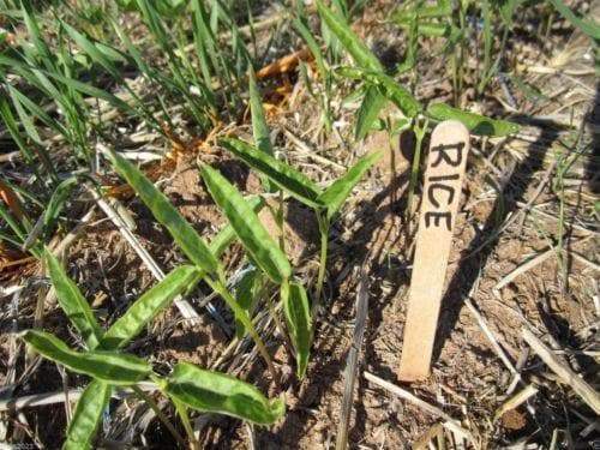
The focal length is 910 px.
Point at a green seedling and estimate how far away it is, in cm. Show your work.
Pixel: (187, 243)
Endpoints: (111, 151), (276, 379)
Size in the image = sqrt((276 - 111)**2 + (379 - 151)**2) = 281 px
Real size ~ 9.1 cm
Depth = focal length * real size / size in the image = 910 * 9.1 / 281 = 29.5 cm
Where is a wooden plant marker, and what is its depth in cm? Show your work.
Pixel: (432, 245)
Endpoints: (411, 379), (454, 120)
Size in the image = sqrt((454 - 411)**2 + (379 - 120)**2) = 263 px
Real size ~ 9.2 cm
Depth = focal length * real size / size in the image = 910 * 9.2 / 263 = 31.8 cm
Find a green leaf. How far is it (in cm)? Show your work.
Pixel: (89, 360)
Endpoints: (21, 336), (145, 377)
Size in the image = sqrt((145 - 21)**2 + (377 - 336)**2) = 131 px
Real size ~ 4.2 cm
Depth = focal length * real size / size in the image = 910 * 4.2 / 131 = 29.2 cm
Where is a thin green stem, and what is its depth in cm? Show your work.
Pixel: (244, 321)
Endpoints: (208, 277), (279, 383)
Size in the image = sqrt((279 - 208)**2 + (383 - 277)**2) = 128 px
Real size ~ 4.3 cm
Depth = focal length * real size / size in the image = 910 * 4.3 / 128 = 30.6 cm
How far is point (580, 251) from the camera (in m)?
0.394
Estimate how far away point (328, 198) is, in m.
0.320
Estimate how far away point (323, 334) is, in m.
0.383
